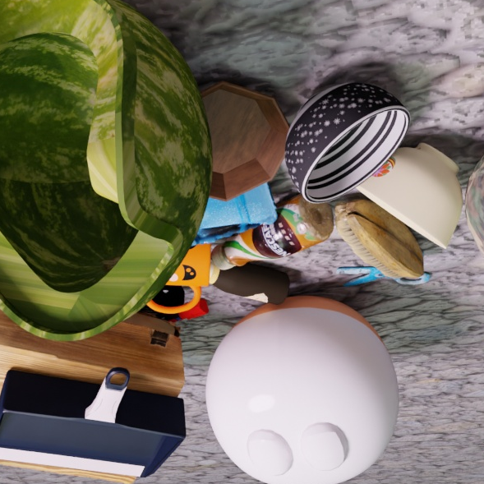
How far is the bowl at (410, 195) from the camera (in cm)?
76.3
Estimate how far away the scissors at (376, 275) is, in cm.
101.2
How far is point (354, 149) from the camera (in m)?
0.65
